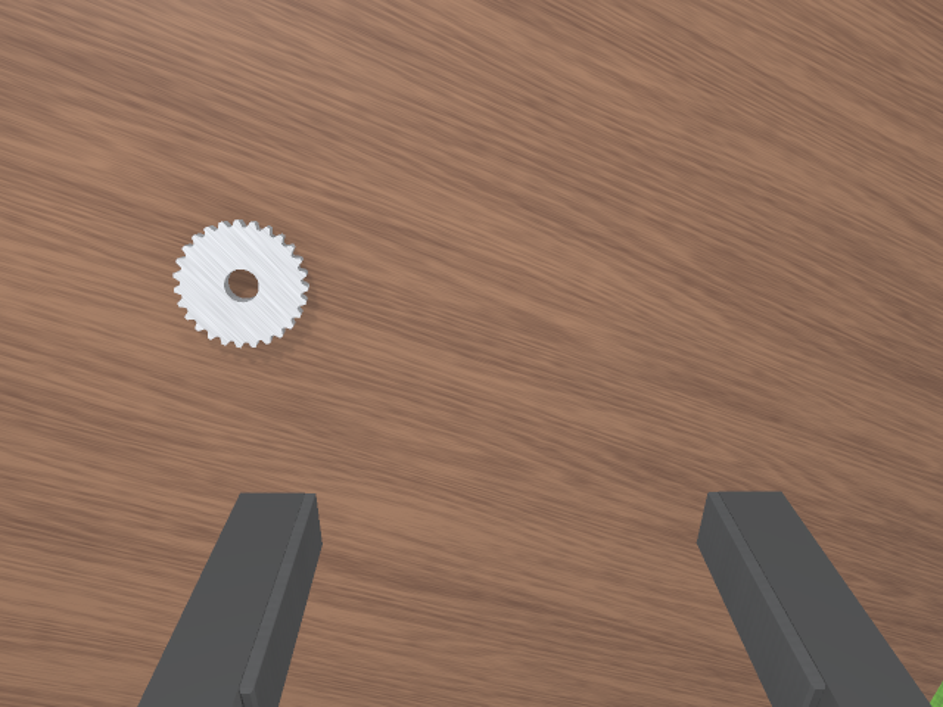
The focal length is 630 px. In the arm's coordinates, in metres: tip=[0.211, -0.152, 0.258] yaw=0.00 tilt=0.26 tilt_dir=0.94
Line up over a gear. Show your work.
Gear: at (217, 295)
Spot straight below the gripper: (422, 327)
Error right in the image ~ -0.086 m
Error up in the image ~ 0.019 m
Image right, in the arm's axes = (cos(yaw), sin(yaw)) = (cos(0.00), sin(0.00)) = (1.000, 0.000)
Image up, in the arm's axes = (-sin(yaw), cos(yaw)) = (0.000, 1.000)
Move = error right * image right + error up * image up = -0.086 * (1.000, 0.000) + 0.019 * (0.000, 1.000) = (-0.086, 0.019) m
Target = tip + move = (0.211, -0.152) + (-0.086, 0.019) = (0.125, -0.133) m
Distance to move = sqrt((-0.086)**2 + 0.019**2) = 0.088 m
Lined up before the move (within 0.02 m)? 0.088 >= 0.02, so no
